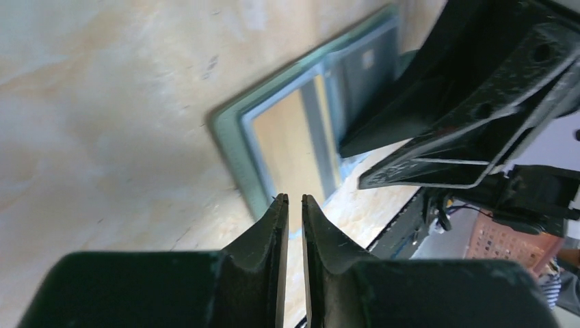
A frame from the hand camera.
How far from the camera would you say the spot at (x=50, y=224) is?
About 10.0cm from the camera.
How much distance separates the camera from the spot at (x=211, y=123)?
I'd say 13.3cm.
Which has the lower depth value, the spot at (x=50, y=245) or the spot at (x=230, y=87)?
The spot at (x=50, y=245) is nearer.
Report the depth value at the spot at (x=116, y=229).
Maybe 11.7cm.
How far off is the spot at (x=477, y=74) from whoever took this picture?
I'd say 17.5cm.
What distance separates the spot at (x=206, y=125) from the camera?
Roughly 13.1cm.
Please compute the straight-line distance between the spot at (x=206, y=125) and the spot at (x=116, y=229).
Looks like 5.6cm.
